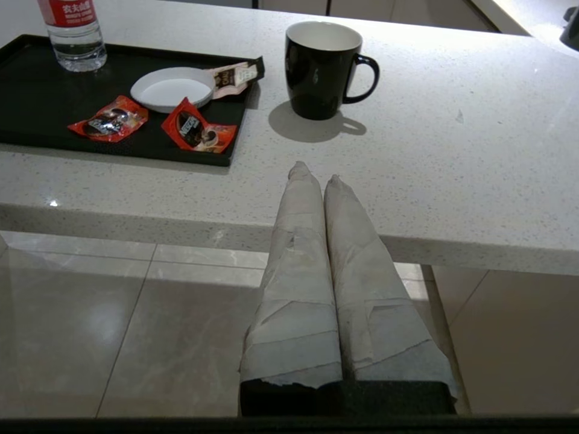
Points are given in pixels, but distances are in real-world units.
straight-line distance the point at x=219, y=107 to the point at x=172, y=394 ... 0.86 meters
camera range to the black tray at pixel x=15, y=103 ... 0.45 meters
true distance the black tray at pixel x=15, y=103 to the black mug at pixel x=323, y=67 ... 0.36 meters
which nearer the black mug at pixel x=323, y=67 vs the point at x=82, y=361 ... The black mug at pixel x=323, y=67
